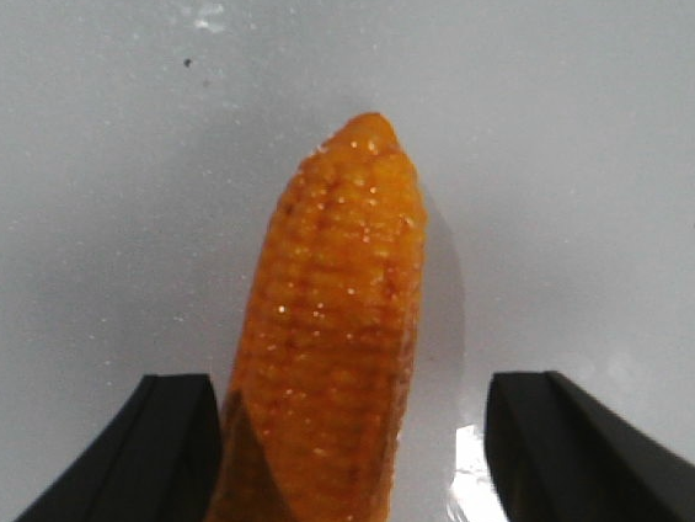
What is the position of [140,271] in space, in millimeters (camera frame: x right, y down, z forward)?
(-58, 3, 168)

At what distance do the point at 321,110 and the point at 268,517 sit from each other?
10.2cm

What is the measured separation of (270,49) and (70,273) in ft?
0.273

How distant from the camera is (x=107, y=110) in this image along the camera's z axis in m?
0.167

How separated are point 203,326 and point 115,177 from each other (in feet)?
0.158

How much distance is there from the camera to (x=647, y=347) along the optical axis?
6.37 inches

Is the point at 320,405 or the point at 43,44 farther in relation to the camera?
the point at 43,44

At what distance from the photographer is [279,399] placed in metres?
0.123

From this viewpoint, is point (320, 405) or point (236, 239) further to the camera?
point (236, 239)

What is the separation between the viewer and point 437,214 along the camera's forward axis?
163 millimetres

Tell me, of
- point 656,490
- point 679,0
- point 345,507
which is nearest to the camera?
point 656,490

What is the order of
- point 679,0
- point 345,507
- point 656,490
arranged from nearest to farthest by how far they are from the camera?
1. point 656,490
2. point 345,507
3. point 679,0

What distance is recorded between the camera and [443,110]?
162 mm

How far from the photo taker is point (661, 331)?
16.1 cm

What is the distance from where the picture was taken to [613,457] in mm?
84

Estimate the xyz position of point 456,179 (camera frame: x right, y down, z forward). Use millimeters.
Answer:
(29, -22, 163)

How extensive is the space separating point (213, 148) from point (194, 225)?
0.022 m

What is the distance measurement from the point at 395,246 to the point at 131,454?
0.218ft

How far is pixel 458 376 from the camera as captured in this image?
0.165 meters

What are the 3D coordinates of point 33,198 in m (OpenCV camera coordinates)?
(-0.088, -0.017, 0.169)

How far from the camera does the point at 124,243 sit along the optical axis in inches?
6.62

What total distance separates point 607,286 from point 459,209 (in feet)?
0.142
